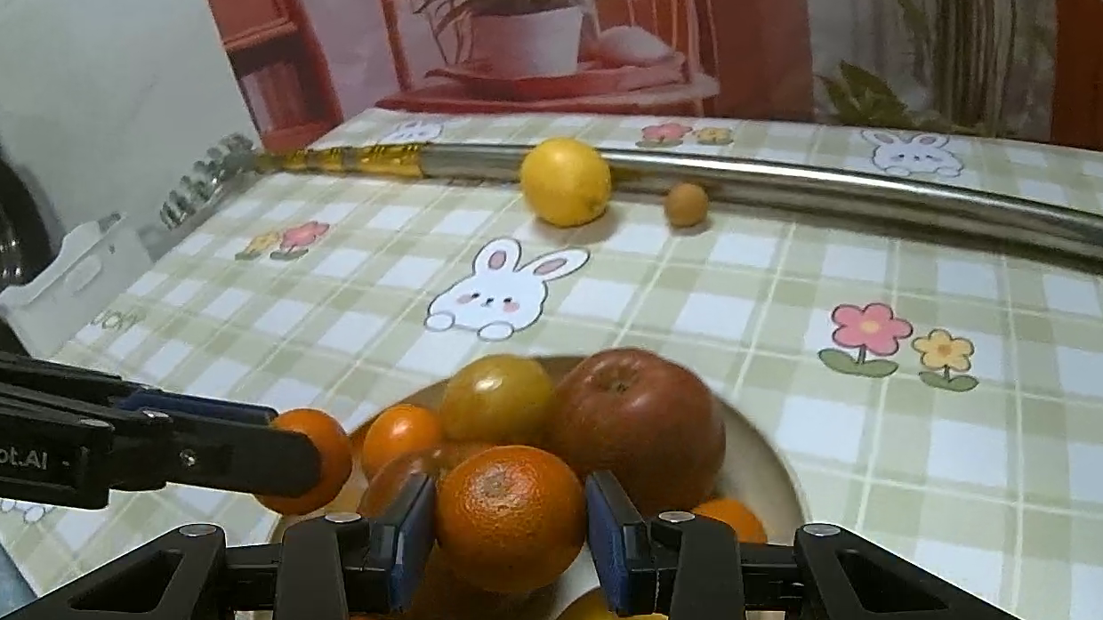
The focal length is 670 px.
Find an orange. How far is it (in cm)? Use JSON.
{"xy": [509, 515], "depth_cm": 12.4}
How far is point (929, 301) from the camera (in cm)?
29.1
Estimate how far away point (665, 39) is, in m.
0.681
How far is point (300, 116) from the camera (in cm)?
95.3
